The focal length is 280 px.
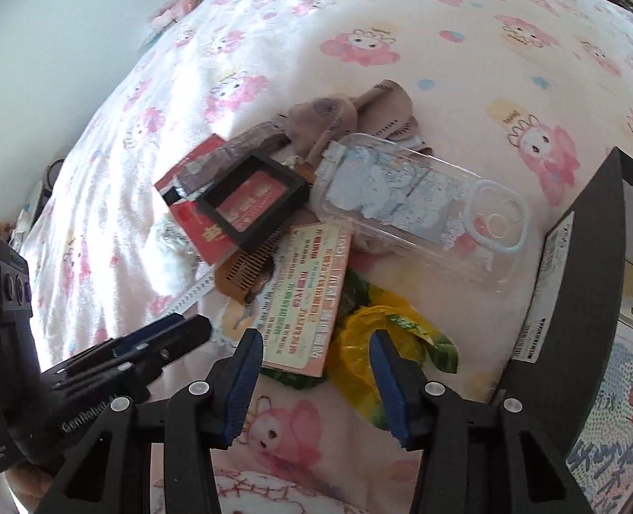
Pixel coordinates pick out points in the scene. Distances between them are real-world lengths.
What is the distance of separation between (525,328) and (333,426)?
0.144m

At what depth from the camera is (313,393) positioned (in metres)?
0.168

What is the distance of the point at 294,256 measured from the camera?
0.662 ft

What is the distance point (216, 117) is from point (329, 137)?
0.149 metres

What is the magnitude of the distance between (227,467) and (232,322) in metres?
0.123

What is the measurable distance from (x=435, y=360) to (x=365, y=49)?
30.3 centimetres

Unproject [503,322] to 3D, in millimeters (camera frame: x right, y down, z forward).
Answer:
(123, 42, 148)

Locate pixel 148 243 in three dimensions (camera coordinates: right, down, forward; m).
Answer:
(-0.161, -0.014, 0.231)

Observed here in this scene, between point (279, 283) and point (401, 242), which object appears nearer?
point (401, 242)

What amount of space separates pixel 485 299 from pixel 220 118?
11.89 inches

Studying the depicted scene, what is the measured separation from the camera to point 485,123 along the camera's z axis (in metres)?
0.179

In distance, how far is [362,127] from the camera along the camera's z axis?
0.662 feet

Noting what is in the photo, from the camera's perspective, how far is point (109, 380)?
3.37 inches

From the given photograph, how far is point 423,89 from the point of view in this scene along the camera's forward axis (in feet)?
0.668

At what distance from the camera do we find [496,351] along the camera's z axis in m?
0.144

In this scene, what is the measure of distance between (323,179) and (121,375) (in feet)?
0.566

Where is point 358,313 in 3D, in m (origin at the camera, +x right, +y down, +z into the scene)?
(0.024, 0.033, 0.158)

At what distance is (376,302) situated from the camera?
0.172 meters

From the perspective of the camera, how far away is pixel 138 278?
0.793 ft

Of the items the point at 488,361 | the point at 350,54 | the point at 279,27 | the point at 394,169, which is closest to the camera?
the point at 488,361

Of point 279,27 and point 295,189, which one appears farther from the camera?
point 279,27

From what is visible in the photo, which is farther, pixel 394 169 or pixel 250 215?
pixel 250 215

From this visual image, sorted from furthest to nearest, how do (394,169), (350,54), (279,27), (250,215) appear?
1. (279,27)
2. (350,54)
3. (250,215)
4. (394,169)
